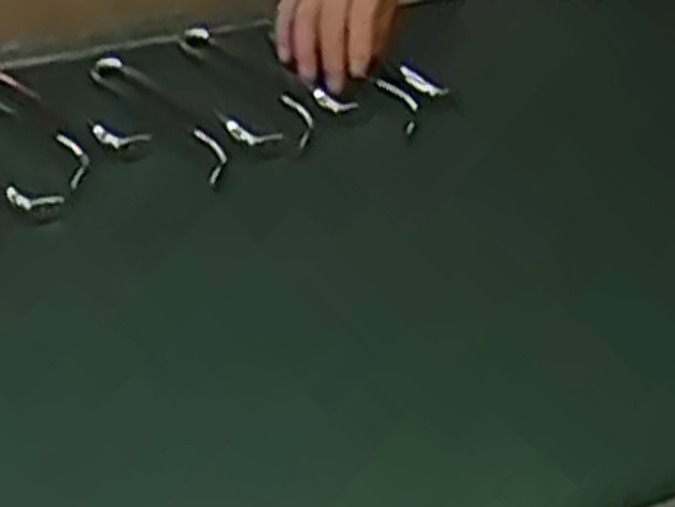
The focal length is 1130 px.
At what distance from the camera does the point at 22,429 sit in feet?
2.280

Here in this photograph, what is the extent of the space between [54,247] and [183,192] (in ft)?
0.307

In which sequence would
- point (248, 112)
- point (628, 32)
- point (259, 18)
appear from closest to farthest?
point (248, 112) → point (259, 18) → point (628, 32)

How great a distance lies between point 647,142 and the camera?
1.130m

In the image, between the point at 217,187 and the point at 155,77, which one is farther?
the point at 155,77

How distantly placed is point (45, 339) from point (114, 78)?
23.3cm

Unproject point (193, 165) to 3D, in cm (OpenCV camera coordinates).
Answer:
(-9.8, -6.0, 77.0)

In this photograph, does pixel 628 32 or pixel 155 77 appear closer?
pixel 155 77

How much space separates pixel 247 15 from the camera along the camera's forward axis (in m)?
0.921

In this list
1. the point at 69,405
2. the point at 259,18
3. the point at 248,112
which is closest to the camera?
the point at 69,405

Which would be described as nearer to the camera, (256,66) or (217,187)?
(217,187)

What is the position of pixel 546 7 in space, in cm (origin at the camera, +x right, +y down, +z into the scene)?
(18.9, -22.2, 104.6)

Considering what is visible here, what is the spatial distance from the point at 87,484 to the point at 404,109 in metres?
0.358

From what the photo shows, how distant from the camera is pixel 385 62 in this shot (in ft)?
2.842

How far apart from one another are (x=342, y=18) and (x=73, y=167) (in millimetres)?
236

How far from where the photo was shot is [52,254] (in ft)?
2.314

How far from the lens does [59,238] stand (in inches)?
28.07

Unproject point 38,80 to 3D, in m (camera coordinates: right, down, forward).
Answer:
(-0.223, -0.129, 0.836)

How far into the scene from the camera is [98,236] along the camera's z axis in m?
0.720

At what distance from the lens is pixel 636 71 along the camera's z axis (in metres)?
1.068

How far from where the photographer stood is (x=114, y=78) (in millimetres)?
840

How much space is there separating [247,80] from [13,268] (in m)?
0.250

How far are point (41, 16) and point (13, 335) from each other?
1.118ft
